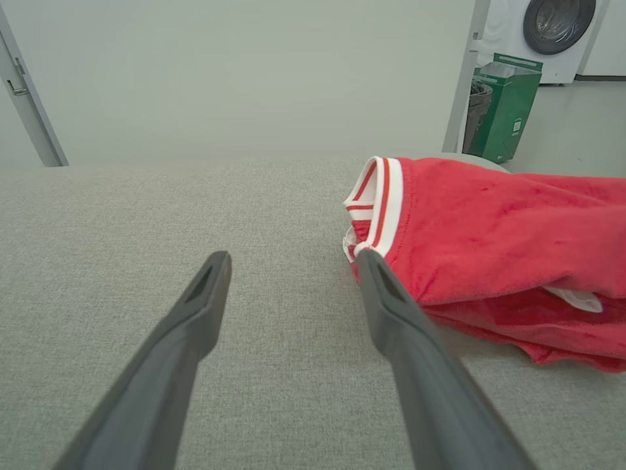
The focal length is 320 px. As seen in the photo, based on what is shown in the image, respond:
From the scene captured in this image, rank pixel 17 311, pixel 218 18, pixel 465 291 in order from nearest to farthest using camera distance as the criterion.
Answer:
pixel 465 291
pixel 17 311
pixel 218 18

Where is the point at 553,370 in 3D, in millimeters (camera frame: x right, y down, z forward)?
(143, 81, 201)

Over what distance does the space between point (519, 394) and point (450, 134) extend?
0.68 m

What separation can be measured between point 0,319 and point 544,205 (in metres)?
0.38

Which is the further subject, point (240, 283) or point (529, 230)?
point (240, 283)

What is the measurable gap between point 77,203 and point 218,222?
0.584 feet

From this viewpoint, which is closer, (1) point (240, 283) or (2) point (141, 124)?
(1) point (240, 283)

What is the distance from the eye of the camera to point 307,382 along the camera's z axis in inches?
7.64

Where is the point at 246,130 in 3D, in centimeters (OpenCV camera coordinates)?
(-15.2, -23.9, 72.2)

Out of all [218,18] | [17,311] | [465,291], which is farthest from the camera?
[218,18]

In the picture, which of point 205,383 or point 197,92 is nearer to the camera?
point 205,383

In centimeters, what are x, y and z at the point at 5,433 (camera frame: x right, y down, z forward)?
(-18.2, 11.9, 16.7)

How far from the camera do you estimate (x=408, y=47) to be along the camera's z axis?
63.8cm

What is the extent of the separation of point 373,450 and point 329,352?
57mm

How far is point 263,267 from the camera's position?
10.17 inches

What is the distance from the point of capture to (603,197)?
22.6 cm

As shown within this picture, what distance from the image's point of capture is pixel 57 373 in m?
0.19

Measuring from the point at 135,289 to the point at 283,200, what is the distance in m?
0.17

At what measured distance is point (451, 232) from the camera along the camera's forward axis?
192 millimetres

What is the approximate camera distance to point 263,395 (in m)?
0.19

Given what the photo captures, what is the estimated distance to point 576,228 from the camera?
185mm

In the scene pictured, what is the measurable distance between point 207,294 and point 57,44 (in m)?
0.82

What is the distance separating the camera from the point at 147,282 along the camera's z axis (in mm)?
242
